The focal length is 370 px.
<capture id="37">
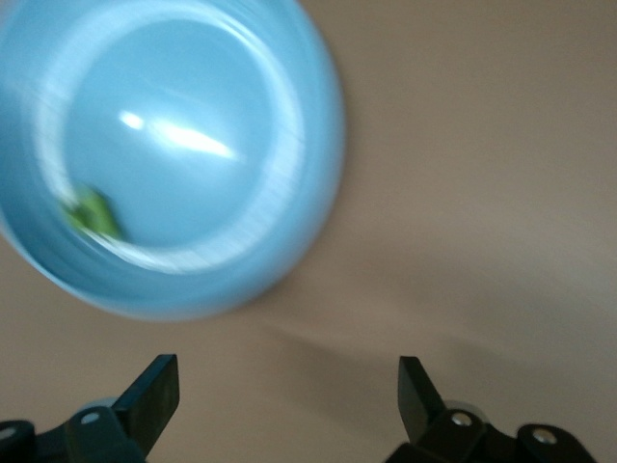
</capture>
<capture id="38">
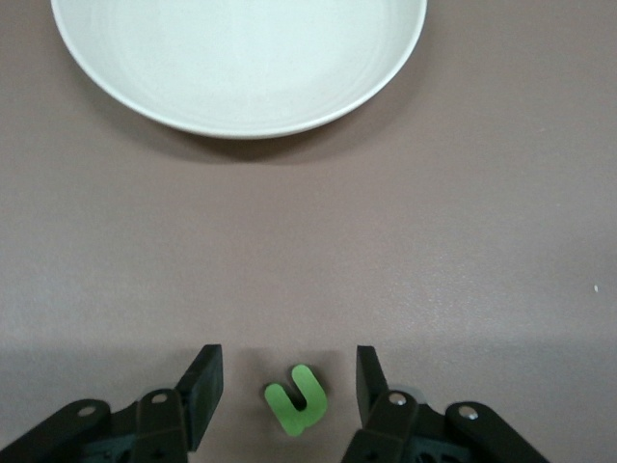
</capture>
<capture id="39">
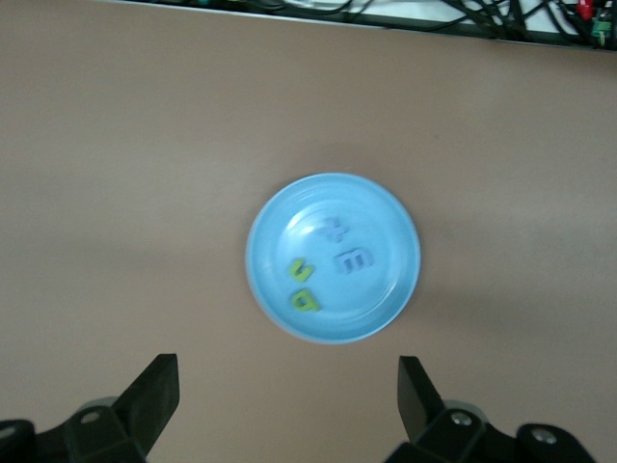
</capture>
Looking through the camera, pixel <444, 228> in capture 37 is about 21 cm away.
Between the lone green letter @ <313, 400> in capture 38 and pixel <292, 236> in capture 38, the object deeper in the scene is pixel <292, 236> in capture 38.
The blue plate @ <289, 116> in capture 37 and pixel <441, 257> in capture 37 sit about 11 cm from each other.
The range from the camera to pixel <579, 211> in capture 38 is 21 cm.
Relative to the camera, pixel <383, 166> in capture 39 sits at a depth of 45 cm.
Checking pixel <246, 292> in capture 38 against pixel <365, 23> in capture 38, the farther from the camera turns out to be pixel <365, 23> in capture 38.
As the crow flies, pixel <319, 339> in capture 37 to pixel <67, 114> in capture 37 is 19 cm.
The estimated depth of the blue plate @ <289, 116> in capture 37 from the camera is 20 cm.
